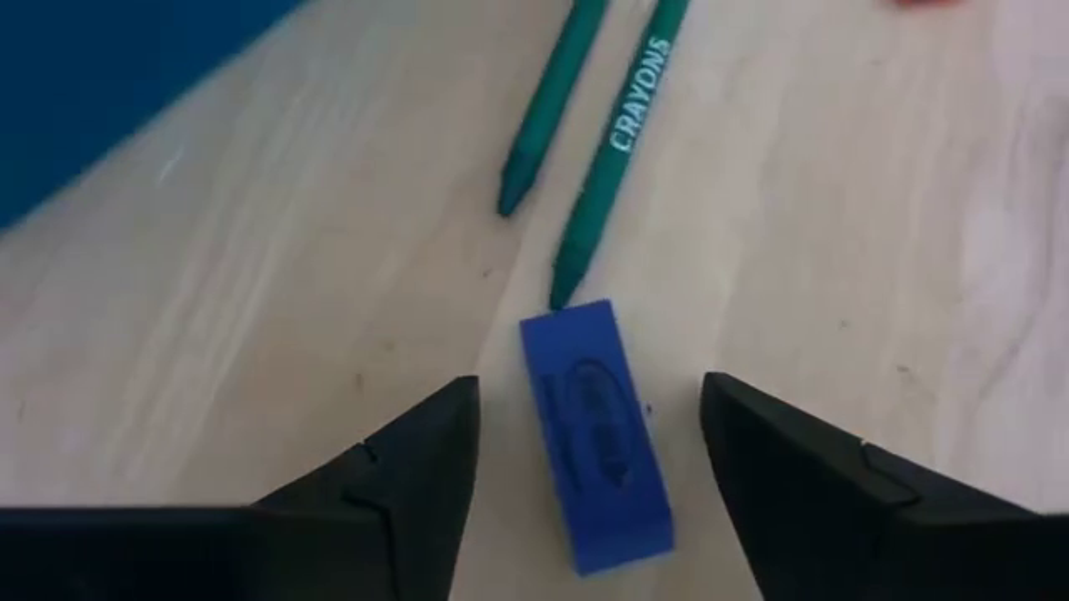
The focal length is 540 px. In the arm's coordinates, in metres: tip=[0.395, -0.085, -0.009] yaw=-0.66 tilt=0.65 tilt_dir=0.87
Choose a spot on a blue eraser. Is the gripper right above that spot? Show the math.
Blue eraser: at (597, 431)
Where the gripper would land: (591, 395)
Gap right in the image ≈ 0.001 m
Gap up in the image ≈ -0.007 m
Image right, in the arm's axes = (cos(yaw), sin(yaw)) = (cos(-0.66), sin(-0.66)) = (0.790, -0.613)
Image up, in the arm's axes = (-sin(yaw), cos(yaw)) = (0.613, 0.790)
Move = gap right · image right + gap up · image up = 0.001 · (0.790, -0.613) + (-0.007) · (0.613, 0.790) = (-0.004, -0.006) m
Goal = tip + move = (0.395, -0.085) + (-0.004, -0.006) = (0.391, -0.091) m
Length of the move = √((-0.004)² + (-0.006)²) = 0.007 m
Lined up (within 0.02 m)? 0.007 < 0.02, so yes
